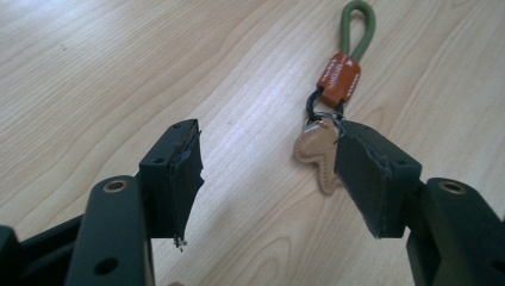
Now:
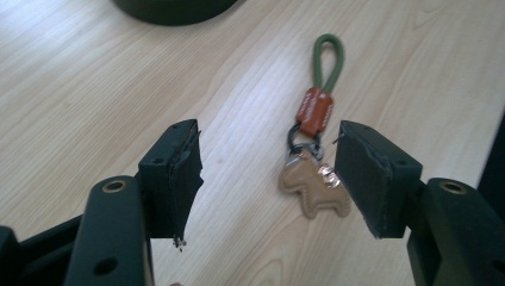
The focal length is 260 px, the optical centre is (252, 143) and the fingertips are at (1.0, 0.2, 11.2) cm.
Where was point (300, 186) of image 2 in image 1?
[318, 157]
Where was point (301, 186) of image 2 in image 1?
[319, 157]
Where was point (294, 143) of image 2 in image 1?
[314, 111]
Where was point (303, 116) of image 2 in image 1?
[326, 82]
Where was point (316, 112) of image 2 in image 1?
[341, 80]
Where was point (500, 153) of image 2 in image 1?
out of view
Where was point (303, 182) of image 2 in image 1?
[321, 153]
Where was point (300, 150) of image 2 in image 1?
[321, 118]
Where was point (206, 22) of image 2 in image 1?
out of view
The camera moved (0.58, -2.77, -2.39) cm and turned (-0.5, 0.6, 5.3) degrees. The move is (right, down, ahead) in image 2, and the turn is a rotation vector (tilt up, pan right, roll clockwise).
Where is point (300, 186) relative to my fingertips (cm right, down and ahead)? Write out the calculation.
Match in image 1: (318, 157)
Lens distortion: small
Corrected for the turn = (318, 157) rotated by (0.5, -0.6, -5.3) degrees = (316, 149)
Parallax in y = 149 - 186 = -37 px
Pixels from centre = 149 - 143 = 6 px
Depth = (focal length * move down - pixels from centre * move ahead) / parallax = (260 * (-2.77) - 6 * (-2.39)) / (-37) = (-720.2 - (-14.34)) / (-37) = -705.86 / (-37) = 19.1 cm
Right of the camera = (x - centre x) * depth / focal length = (300 - 252) * 19.1 / 260 = 3.5 cm
Down from the camera = (y - centre y) * depth / focal length = (186 - 143) * 19.1 / 260 = 3.2 cm
From the fingertips = (right, down, depth) - fingertips = (3.5, 3.2, 19.1) - (1.0, 0.2, 11.2) = (2.5, 3.0, 7.9) cm
Would closing now pinch that exact spot? no
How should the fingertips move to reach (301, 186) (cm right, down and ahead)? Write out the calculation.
Match in image 1: (319, 157)
Lens distortion: small
Corrected for the turn = (319, 157) rotated by (0.5, -0.6, -5.3) degrees = (317, 149)
Parallax in y = 149 - 186 = -37 px
Pixels from centre = 149 - 143 = 6 px
Depth = (focal length * move down - pixels from centre * move ahead) / parallax = (260 * (-2.77) - 6 * (-2.39)) / (-37) = (-720.2 - (-14.34)) / (-37) = -705.86 / (-37) = 19.1 cm
Right of the camera = (x - centre x) * depth / focal length = (301 - 252) * 19.1 / 260 = 3.6 cm
Down from the camera = (y - centre y) * depth / focal length = (186 - 143) * 19.1 / 260 = 3.2 cm
From the fingertips = (right, down, depth) - fingertips = (3.6, 3.2, 19.1) - (1.0, 0.2, 11.2) = (2.6, 3.0, 7.9) cm
Would closing now pinch that exact spot? no
